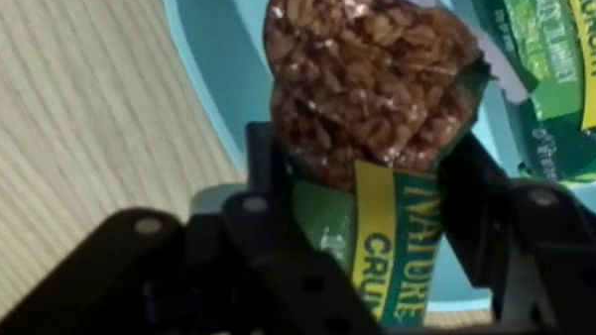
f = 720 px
greater camera distance (the green granola bar at (371, 66), point (522, 293)):
The green granola bar at (371, 66).
depth reading for point (427, 38):
140 mm.
sensor-to-point (123, 260) distance:
110 mm.
camera-to-point (541, 196) distance:
129 mm.
point (532, 287) depth from viewpoint:
106 mm.
point (4, 188) camera range:
255 mm.
point (250, 38) distance from lens:
231 mm.
